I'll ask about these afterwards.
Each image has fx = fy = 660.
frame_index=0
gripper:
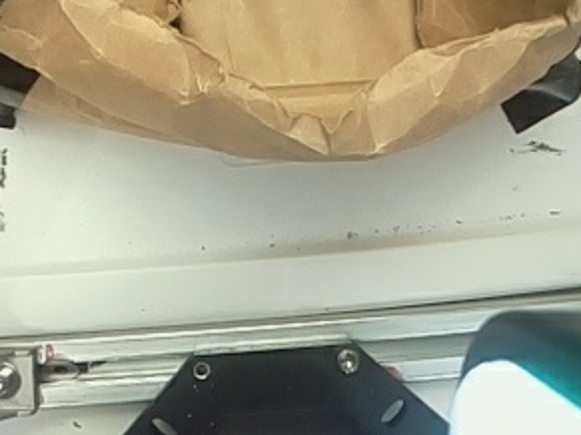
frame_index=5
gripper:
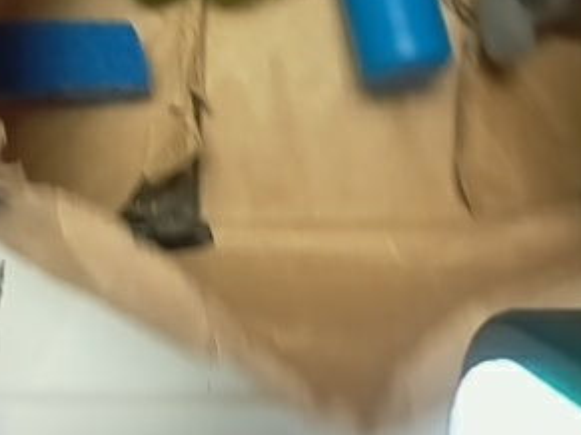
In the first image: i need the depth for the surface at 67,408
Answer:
around 28.5cm
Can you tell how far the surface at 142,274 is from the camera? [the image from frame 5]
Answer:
around 14.0cm
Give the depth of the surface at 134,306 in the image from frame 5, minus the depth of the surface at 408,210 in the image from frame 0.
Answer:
-14.8cm
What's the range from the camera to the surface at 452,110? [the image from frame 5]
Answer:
around 26.5cm
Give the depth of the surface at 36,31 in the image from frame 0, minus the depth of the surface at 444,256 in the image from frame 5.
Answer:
-10.0cm
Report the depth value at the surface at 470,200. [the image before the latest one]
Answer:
around 29.4cm
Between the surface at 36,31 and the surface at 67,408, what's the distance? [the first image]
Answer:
around 18.5cm
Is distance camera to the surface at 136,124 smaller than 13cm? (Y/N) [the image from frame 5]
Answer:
N
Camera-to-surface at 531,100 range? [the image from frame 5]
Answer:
around 26.7cm
